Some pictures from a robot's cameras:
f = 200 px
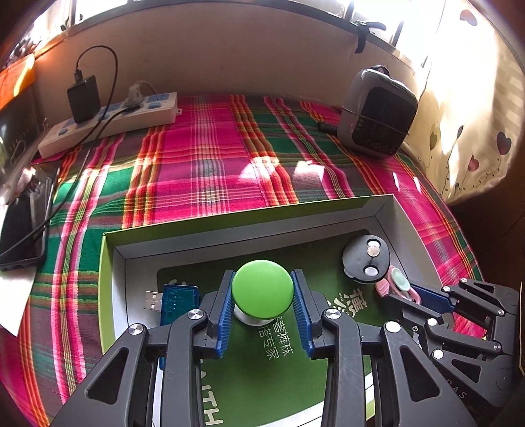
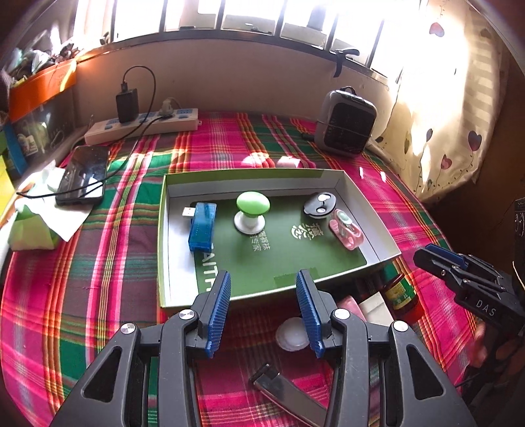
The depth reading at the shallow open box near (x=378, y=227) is 22.2 cm.
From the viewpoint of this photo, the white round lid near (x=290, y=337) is 13.5 cm away.
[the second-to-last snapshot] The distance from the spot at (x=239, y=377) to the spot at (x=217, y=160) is 19.5 cm.
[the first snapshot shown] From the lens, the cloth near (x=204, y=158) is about 20.3 cm away.
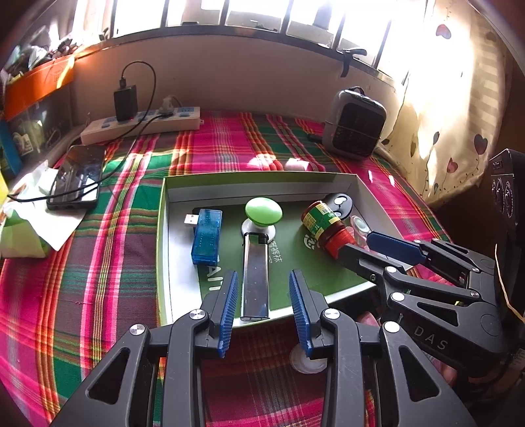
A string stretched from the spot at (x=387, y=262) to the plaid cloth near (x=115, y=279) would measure 21.4 cm.
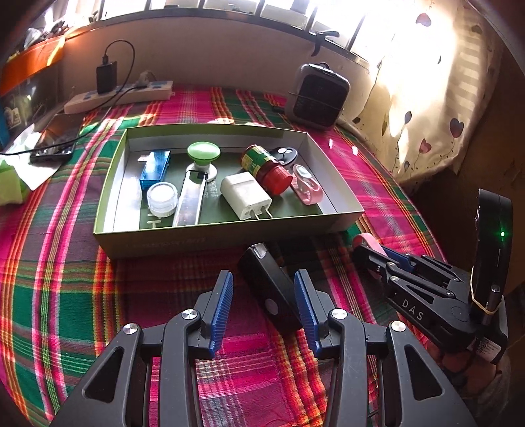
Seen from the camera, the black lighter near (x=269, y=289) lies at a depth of 13.1 cm.
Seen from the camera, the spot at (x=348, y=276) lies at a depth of 18.1 cm.
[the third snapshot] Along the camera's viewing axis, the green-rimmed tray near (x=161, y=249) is 13.9 cm out.
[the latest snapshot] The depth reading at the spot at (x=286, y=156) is 23.5 cm.
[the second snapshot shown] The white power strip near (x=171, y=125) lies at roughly 32.9 cm from the camera.
